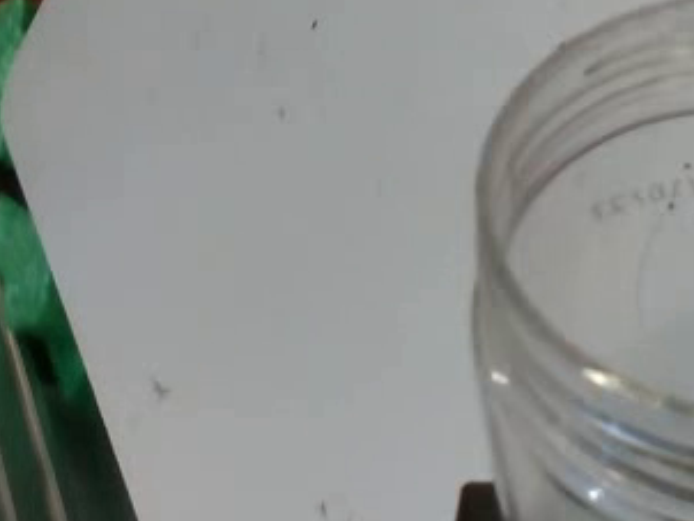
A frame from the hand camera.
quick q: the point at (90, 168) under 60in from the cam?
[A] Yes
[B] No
A
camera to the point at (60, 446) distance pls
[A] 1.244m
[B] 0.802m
B
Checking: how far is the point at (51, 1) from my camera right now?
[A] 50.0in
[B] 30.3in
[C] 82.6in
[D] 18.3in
B
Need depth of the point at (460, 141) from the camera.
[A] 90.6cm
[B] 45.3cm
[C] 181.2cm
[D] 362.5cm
B
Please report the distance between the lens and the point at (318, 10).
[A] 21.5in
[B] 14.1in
A
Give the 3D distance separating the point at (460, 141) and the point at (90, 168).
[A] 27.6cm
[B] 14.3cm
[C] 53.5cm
A
